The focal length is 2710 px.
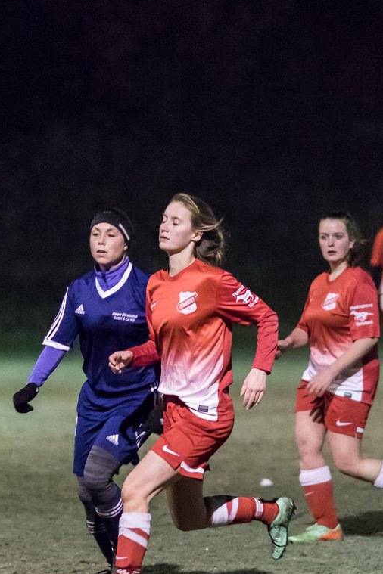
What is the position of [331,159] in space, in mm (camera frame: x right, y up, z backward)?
(3653, 3325, -70888)

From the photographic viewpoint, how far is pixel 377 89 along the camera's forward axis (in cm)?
7255

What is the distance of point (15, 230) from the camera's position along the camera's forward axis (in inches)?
2445

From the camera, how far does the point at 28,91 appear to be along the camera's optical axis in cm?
6917

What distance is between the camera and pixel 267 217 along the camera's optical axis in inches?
2576

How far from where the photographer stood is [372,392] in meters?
16.2

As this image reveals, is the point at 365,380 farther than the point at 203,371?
Yes

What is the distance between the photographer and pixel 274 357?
12.6m

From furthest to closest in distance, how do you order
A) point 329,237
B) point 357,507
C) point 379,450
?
point 379,450, point 357,507, point 329,237

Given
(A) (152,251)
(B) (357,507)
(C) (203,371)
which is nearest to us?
(C) (203,371)

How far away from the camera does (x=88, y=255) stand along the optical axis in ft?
196

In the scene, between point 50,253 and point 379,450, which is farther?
point 50,253

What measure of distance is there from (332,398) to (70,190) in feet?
159

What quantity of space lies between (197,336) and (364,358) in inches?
147

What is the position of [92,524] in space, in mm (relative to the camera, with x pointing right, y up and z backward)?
(-497, -1196, -13604)

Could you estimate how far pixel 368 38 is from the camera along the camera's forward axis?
2877 inches

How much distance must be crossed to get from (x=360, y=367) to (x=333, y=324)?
0.31m

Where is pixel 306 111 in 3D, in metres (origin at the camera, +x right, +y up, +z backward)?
(3.06, 4.66, -71.99)

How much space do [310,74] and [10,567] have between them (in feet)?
191

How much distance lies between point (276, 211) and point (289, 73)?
7.21m

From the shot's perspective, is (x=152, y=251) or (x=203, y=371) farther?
(x=152, y=251)

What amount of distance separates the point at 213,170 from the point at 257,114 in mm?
3159

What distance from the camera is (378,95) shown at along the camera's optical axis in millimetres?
72610
